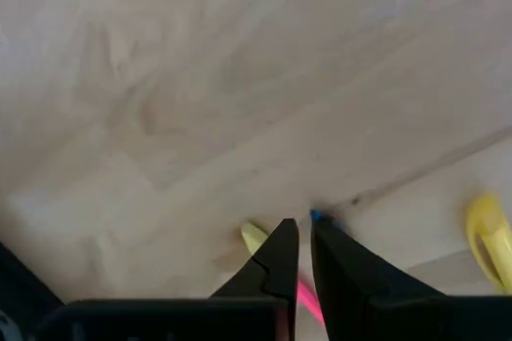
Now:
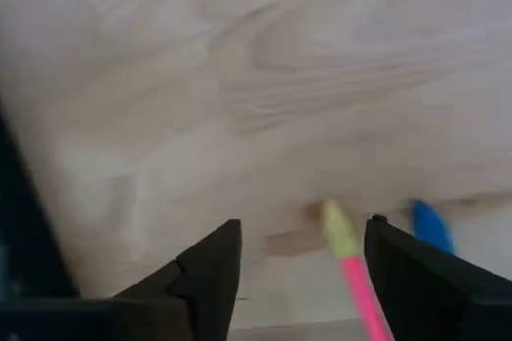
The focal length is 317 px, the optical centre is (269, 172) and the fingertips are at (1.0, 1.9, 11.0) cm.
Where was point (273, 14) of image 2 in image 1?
[148, 86]
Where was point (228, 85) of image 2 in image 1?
[136, 153]
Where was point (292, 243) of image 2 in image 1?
[232, 260]
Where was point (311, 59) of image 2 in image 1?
[192, 116]
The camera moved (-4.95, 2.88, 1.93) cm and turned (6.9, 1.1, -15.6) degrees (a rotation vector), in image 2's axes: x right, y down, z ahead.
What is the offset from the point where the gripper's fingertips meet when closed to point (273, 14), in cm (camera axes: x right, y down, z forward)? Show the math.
In image 1: (148, 86)
Lens distortion: small
Corrected for the turn = (148, 86) rotated by (-6.9, -1.1, 15.6) degrees = (167, 96)
Disparity in x = 167 − 273 = -106 px
Pixels from centre = 167 − 269 = -102 px
Depth = (focal length × move right − pixels from centre × move ahead) ÷ disparity = (317 × (-4.95) − (-102) × 1.93) ÷ (-106) = (-1569.15 − (-196.86)) ÷ (-106) = -1372.29 ÷ (-106) = 12.9 cm
Right of the camera = (x − centre x) × depth ÷ focal length = (273 − 269) × 12.9 ÷ 317 = 0.2 cm
Down from the camera = (y − centre y) × depth ÷ focal length = (14 − 172) × 12.9 ÷ 317 = -6.4 cm
Offset = (right, down, depth) − fingertips = (0.2, -6.4, 12.9) − (1.0, 1.9, 11.0) = (-0.8, -8.3, 1.9) cm
Between the fingers? no
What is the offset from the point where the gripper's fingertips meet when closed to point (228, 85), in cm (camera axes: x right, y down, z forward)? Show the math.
In image 1: (136, 153)
Lens distortion: small
Corrected for the turn = (136, 153) rotated by (-6.9, -1.1, 15.6) degrees = (135, 155)
Disparity in x = 135 − 228 = -93 px
Pixels from centre = 135 − 269 = -134 px
Depth = (focal length × move right − pixels from centre × move ahead) ÷ disparity = (317 × (-4.95) − (-134) × 1.93) ÷ (-93) = (-1569.15 − (-258.62)) ÷ (-93) = -1310.53 ÷ (-93) = 14.1 cm
Right of the camera = (x − centre x) × depth ÷ focal length = (228 − 269) × 14.1 ÷ 317 = -1.8 cm
Down from the camera = (y − centre y) × depth ÷ focal length = (85 − 172) × 14.1 ÷ 317 = -3.9 cm
Offset = (right, down, depth) − fingertips = (-1.8, -3.9, 14.1) − (1.0, 1.9, 11.0) = (-2.8, -5.8, 3.1) cm
Between the fingers? no
